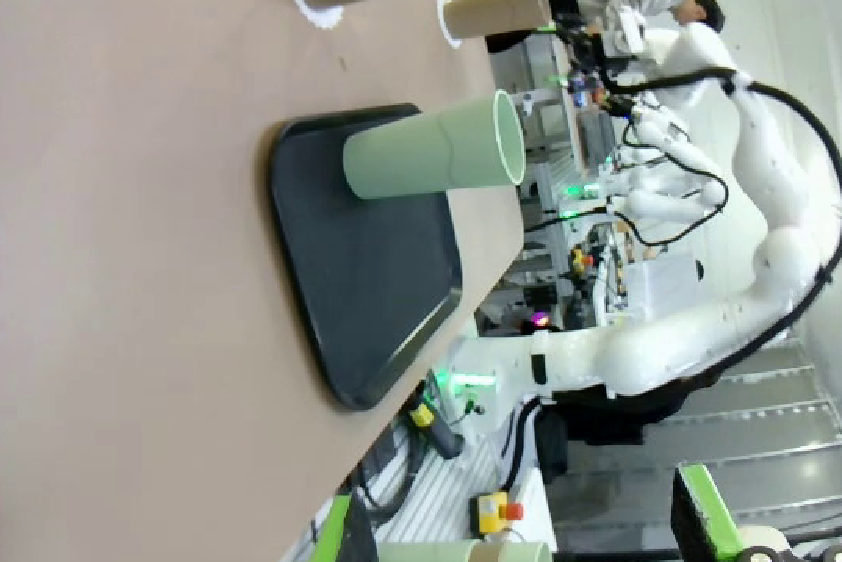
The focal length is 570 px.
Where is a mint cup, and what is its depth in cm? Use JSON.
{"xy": [467, 144], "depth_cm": 47.5}
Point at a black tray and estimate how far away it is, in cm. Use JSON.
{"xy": [373, 265], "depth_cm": 56.3}
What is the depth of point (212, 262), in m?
0.36
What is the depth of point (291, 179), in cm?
44.6
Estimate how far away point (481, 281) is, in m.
0.87
